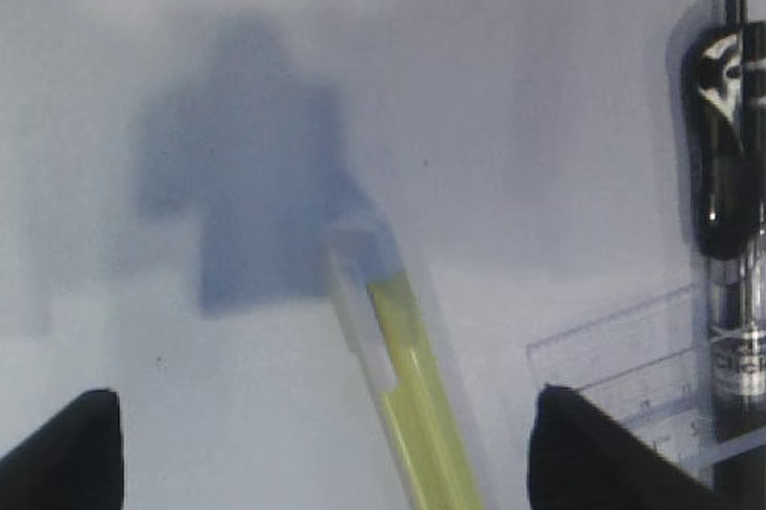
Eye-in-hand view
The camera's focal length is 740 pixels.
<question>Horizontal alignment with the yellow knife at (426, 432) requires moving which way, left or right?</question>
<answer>Right.</answer>
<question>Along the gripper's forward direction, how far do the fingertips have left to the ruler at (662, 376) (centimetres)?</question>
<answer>5.1 centimetres.</answer>
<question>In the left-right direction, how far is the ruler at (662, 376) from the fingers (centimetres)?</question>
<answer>7.8 centimetres right.</answer>
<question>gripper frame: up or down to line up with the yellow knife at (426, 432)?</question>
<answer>Down.</answer>
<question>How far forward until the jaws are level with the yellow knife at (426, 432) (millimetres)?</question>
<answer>35 millimetres.</answer>
